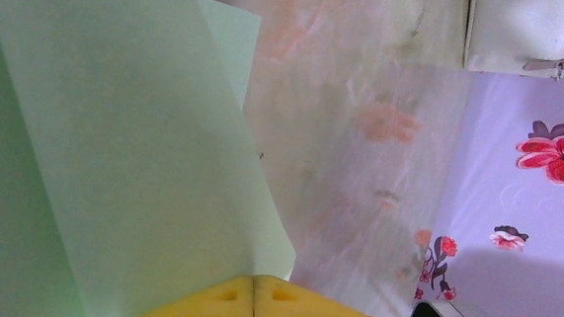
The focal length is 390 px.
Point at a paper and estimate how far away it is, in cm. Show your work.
Location: (143, 145)
Endpoints: (27, 128), (220, 65)
Apparent size = sqrt((220 - 27)^2 + (128 - 65)^2) = 203 px
Real size ≈ 3.8 cm
Distance = focal length * real size / apparent size = 390 * 3.8 / 203 = 7.3 cm
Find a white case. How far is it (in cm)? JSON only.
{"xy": [517, 24], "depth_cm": 37.0}
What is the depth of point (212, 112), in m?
0.080
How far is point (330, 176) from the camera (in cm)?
19.3
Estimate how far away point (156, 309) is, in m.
0.076
